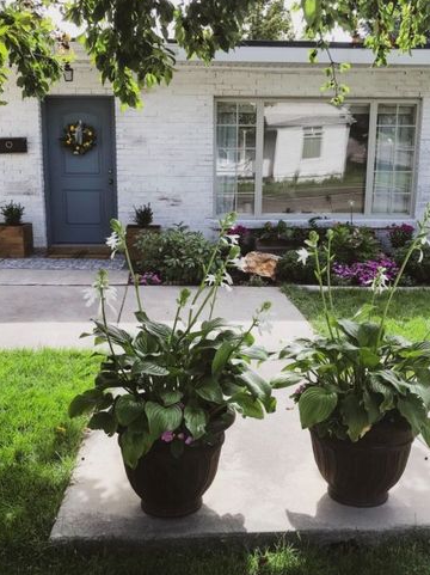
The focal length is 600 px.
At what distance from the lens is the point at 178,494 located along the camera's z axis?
2211 millimetres

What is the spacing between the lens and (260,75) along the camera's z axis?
8161 millimetres

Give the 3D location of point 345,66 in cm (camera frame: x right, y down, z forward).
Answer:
(100, -170, 462)

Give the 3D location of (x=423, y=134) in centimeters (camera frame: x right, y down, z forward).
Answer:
(289, -212, 836)

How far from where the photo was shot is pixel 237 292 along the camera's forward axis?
6.29 m

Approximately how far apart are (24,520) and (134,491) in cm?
44

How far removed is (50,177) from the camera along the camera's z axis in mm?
8577

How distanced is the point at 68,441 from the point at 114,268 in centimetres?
492

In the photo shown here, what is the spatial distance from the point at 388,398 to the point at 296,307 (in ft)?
11.7

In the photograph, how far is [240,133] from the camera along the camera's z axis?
27.6 ft

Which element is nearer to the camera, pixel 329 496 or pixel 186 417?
pixel 186 417

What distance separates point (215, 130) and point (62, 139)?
219 centimetres

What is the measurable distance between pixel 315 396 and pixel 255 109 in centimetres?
685

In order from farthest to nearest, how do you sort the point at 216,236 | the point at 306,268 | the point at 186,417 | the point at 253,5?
the point at 216,236 → the point at 306,268 → the point at 253,5 → the point at 186,417

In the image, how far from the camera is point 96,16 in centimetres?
334

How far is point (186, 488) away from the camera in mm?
2208

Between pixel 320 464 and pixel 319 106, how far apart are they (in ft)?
23.0

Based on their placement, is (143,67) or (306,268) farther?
(306,268)

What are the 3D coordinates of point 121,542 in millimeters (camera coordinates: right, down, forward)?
(-340, 921, 2140)

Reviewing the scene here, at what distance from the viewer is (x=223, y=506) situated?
2.36 metres

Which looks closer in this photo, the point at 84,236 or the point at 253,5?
the point at 253,5

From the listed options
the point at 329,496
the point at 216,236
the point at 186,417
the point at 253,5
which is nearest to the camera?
the point at 186,417

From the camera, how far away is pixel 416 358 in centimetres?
230
